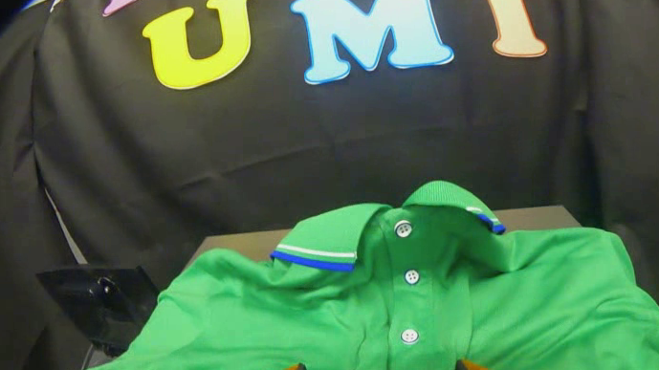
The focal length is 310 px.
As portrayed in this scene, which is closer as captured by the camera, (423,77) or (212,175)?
(423,77)

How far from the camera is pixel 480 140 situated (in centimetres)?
72.8

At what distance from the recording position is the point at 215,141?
0.789 meters

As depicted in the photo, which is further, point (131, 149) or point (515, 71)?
point (131, 149)

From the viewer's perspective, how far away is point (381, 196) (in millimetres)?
811

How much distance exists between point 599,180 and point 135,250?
1.376 meters

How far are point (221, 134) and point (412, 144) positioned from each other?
488 millimetres

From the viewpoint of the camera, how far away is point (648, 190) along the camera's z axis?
46.7 centimetres

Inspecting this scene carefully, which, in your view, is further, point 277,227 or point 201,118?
point 277,227

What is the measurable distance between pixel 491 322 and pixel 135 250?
100.1 cm

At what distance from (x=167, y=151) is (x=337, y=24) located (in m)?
0.566

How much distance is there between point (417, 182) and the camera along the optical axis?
78.8 cm

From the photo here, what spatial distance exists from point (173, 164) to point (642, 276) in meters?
1.311

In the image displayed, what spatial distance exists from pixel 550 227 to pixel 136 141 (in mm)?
943

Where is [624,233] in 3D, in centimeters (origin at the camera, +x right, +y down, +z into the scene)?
(75.8, 10.0, 54.0)

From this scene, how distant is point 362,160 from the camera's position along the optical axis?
0.785 m

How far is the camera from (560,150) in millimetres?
709

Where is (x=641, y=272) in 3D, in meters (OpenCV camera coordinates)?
(0.797, 0.210, 0.475)

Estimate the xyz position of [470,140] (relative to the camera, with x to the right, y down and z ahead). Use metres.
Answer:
(0.345, -0.143, 0.732)

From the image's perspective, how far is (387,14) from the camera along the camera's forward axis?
648 mm

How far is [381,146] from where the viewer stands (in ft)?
2.525
